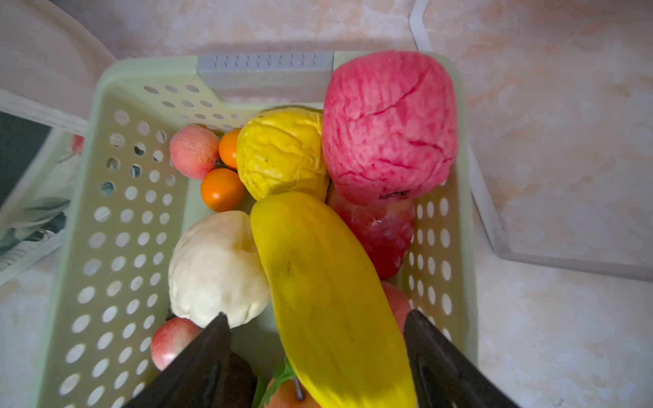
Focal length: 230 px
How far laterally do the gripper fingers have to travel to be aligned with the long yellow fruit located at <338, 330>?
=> 10 mm right
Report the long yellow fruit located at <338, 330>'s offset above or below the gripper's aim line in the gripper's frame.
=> 7 mm down
